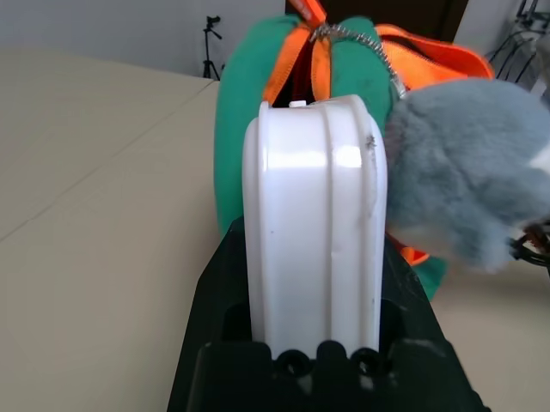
- closest to cam between the surface at 372,96 and the surface at 221,345?
- The surface at 221,345
- Is the distance from the camera to the point at 314,215 smaller than the distance from the camera to the surface at 168,317?
- Yes
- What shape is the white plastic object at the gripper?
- It is a tall, boxy shape with rounded top corners.
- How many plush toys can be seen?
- There is one plush toy.
- delta depth the surface at 433,190 vs the surface at 408,336?
- 2.3 inches
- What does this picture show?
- A black gripper is at a glossy white plastic object above a pale tabletop, with a green and orange bag and a grey plush toy behind it.
- Are the camera and the surface at 230,142 separated by more than 10 inches?
- No
